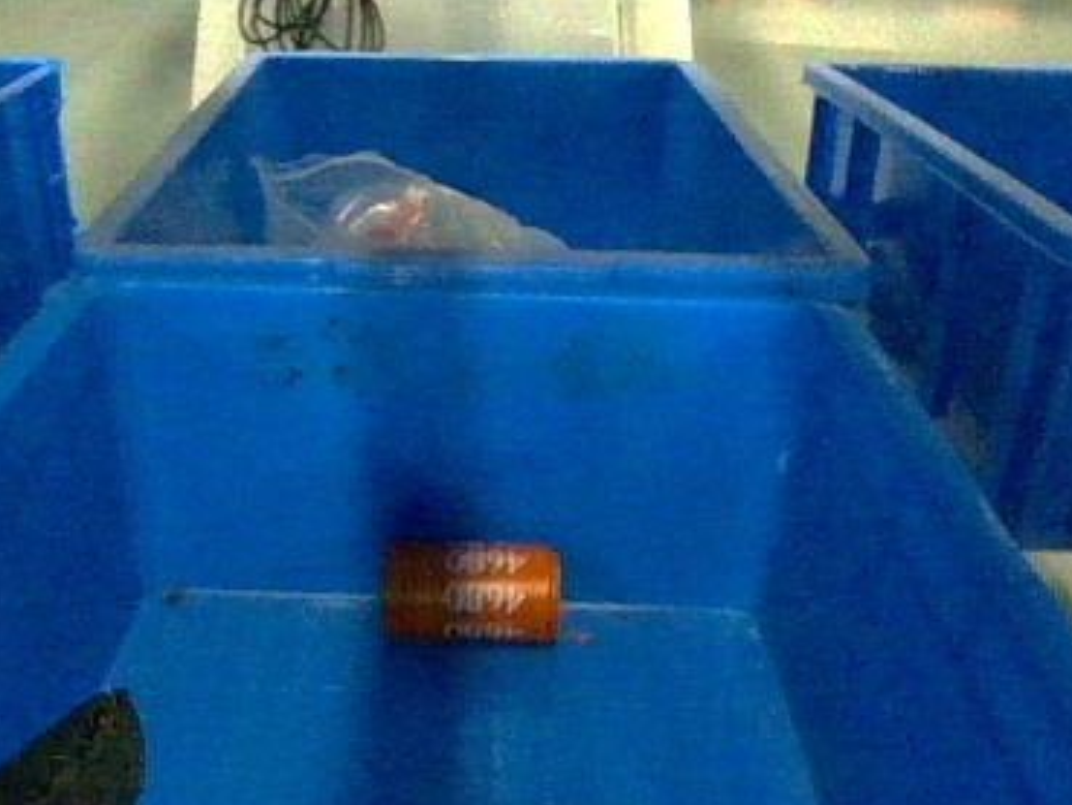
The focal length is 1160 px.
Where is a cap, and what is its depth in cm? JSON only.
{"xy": [474, 591], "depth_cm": 50.6}
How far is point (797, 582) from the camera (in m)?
0.49
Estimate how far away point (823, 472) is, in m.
0.46
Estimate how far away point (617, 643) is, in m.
0.53
